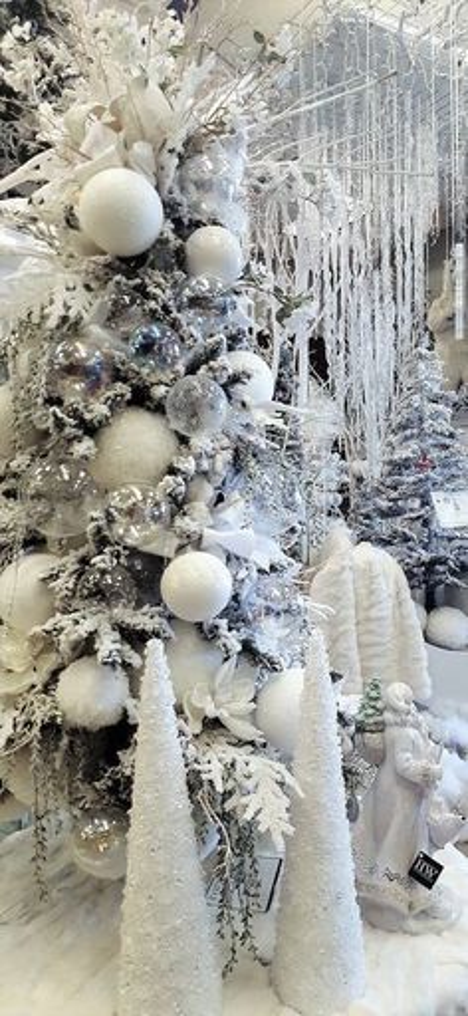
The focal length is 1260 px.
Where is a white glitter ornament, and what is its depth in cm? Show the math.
Position in the image: (133, 449)
Endpoints: (96, 479), (167, 425)
Size in the image = sqrt((167 - 96)^2 + (479 - 425)^2) = 89 px
True size: about 12.2 cm
Depth = focal length * true size / size in the image = 1260 * 12.2 / 89 = 172.7 cm
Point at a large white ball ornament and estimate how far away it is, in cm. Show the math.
Position in the image: (119, 213)
Endpoints: (98, 173), (143, 251)
Size in the image = sqrt((143 - 98)^2 + (251 - 173)^2) = 90 px
True size: about 12.0 cm
Depth = focal length * true size / size in the image = 1260 * 12.0 / 90 = 168.0 cm
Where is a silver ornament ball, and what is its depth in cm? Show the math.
Position in the image: (80, 370)
Endpoints: (46, 383), (116, 350)
Size in the image = sqrt((116 - 46)^2 + (383 - 350)^2) = 77 px
True size: about 10.5 cm
Depth = focal length * true size / size in the image = 1260 * 10.5 / 77 = 171.8 cm
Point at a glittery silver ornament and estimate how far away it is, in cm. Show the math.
Position in the image: (60, 497)
Endpoints: (50, 459), (68, 534)
Size in the image = sqrt((68 - 50)^2 + (534 - 459)^2) = 77 px
True size: about 10.6 cm
Depth = focal length * true size / size in the image = 1260 * 10.6 / 77 = 173.5 cm
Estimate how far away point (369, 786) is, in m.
1.850
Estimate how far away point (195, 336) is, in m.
1.750
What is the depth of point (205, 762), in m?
1.644
